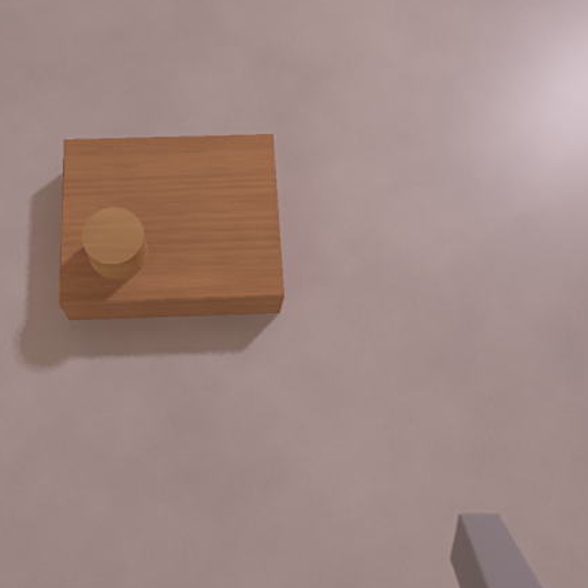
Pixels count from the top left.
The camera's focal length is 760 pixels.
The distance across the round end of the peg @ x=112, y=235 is 18 mm.
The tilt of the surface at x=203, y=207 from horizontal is 0 deg.
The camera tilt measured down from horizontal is 71 deg.
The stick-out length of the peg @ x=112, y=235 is 14 mm.
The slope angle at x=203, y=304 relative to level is 88 deg.
